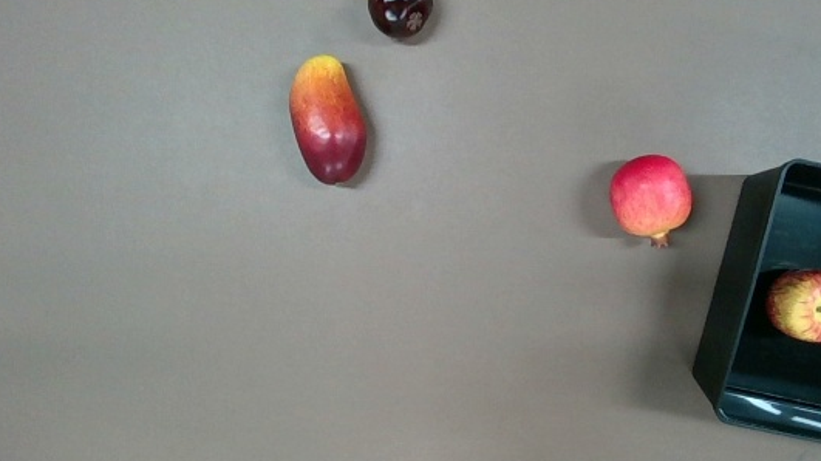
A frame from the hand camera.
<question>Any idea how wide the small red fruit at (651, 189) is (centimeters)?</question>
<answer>Close to 7.9 centimeters.</answer>
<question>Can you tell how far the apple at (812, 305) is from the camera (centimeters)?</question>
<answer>55.7 centimeters or so.</answer>
